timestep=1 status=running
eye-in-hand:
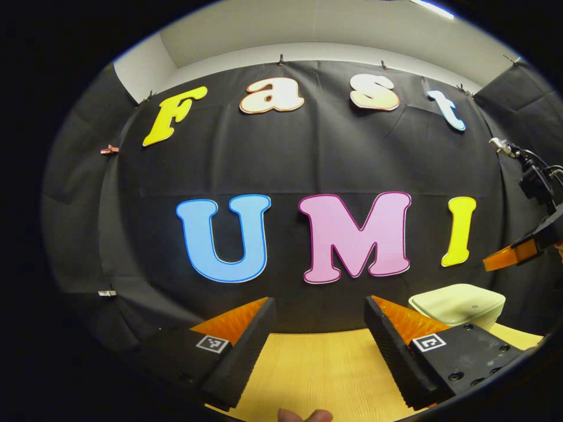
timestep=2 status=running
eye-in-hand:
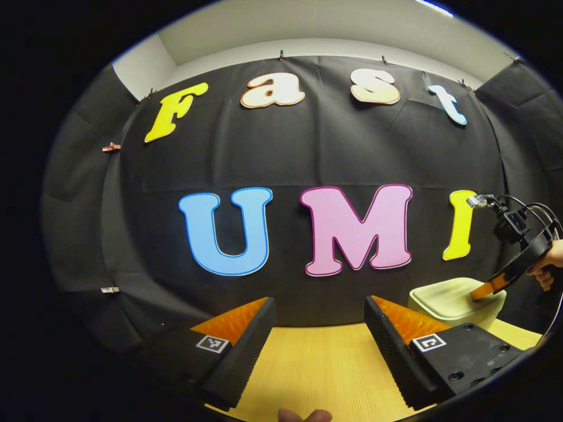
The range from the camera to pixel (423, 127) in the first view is 499 millimetres.
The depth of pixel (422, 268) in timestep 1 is 490 millimetres.
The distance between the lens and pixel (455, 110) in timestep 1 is 464 millimetres.
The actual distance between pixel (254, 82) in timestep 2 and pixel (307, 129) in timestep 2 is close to 372 millimetres.
